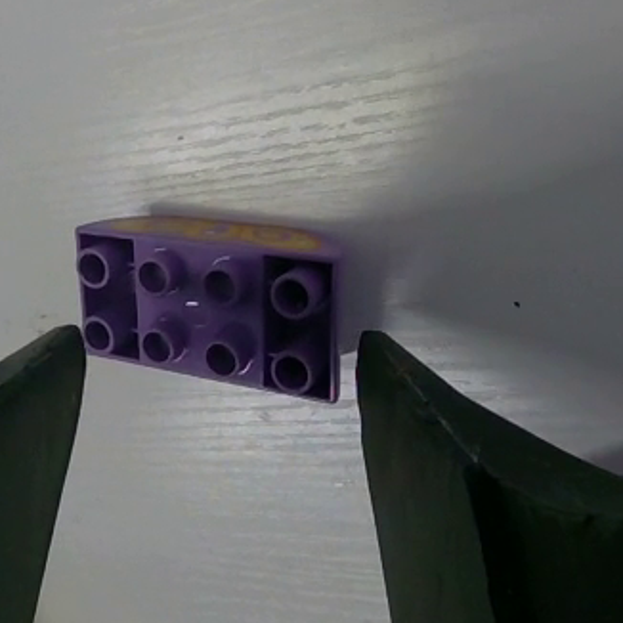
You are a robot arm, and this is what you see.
| end effector to the purple lego located at (226, 302) axial (cm) | 0.8 |
